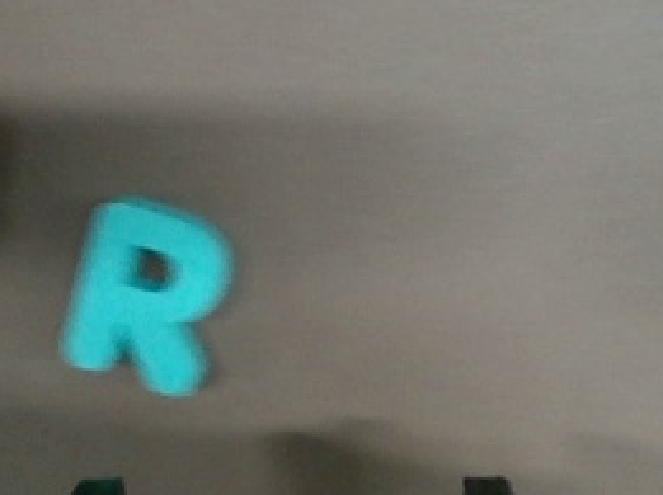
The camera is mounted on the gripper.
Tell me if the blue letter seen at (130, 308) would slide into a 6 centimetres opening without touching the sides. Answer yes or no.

yes

